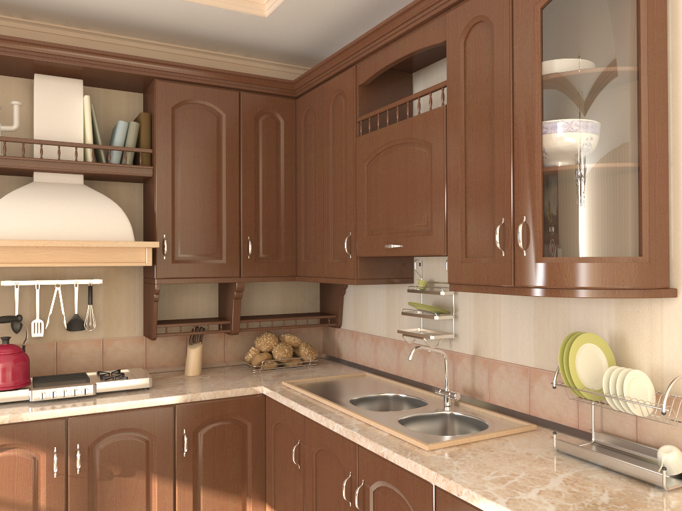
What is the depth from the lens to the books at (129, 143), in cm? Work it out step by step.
Opposite edges: (135, 121), (126, 164)
Actual span across the line of sight ≈ 20.5 cm
Span in pixels = √((135 − 126)² + (164 − 121)²) = 44 px
Focal length ≈ 590 px
Distance from the camera = focal length × actual span / span in pixels = 590 × 20.5 / 44 = 274.9 cm
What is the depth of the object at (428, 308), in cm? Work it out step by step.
Opposite edges: (408, 304), (449, 313)
Actual span across the line of sight ≈ 17.5 cm
Span in pixels = √((449 − 408)² + (313 − 304)²) = 42 px
Distance from the camera = focal length × actual span / span in pixels = 590 × 17.5 / 42 = 245.8 cm
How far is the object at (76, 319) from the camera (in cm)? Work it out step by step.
Opposite edges: (75, 283), (79, 330)
Actual span across the line of sight ≈ 22.7 cm
Span in pixels = √((79 − 75)² + (330 − 283)²) = 47 px
Distance from the camera = focal length × actual span / span in pixels = 590 × 22.7 / 47 = 285.0 cm
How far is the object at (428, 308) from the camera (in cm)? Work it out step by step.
Opposite edges: (408, 304), (449, 313)
Actual span across the line of sight ≈ 17.5 cm
Span in pixels = √((449 − 408)² + (313 − 304)²) = 42 px
Distance from the camera = focal length × actual span / span in pixels = 590 × 17.5 / 42 = 245.8 cm
